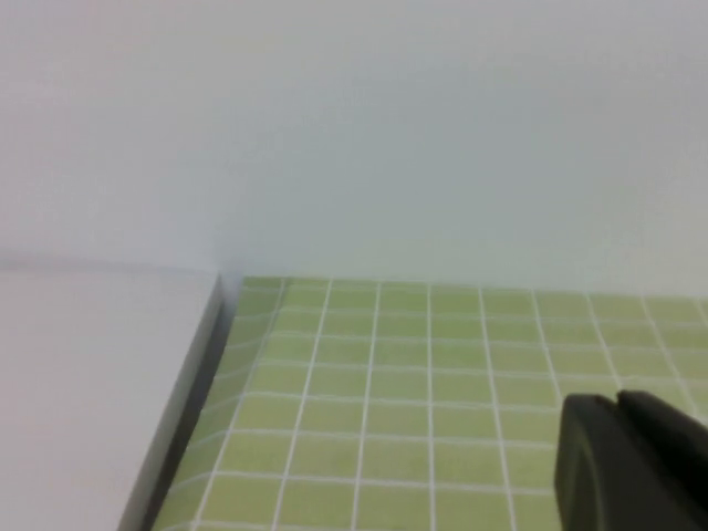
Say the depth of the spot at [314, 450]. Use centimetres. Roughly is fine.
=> In camera coordinates, the spot at [314, 450] has a depth of 52 cm.
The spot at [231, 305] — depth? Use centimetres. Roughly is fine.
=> The range from the camera to the spot at [231, 305] is 74 cm.
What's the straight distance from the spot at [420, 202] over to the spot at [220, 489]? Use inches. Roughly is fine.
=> Between the spot at [420, 202] and the spot at [220, 489], the distance is 13 in.
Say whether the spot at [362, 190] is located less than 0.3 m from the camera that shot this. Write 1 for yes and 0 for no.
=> 0
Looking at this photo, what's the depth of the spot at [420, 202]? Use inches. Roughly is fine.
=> The camera is separated from the spot at [420, 202] by 25 in.
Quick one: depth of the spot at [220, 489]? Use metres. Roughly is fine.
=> The spot at [220, 489] lies at roughly 0.49 m from the camera.
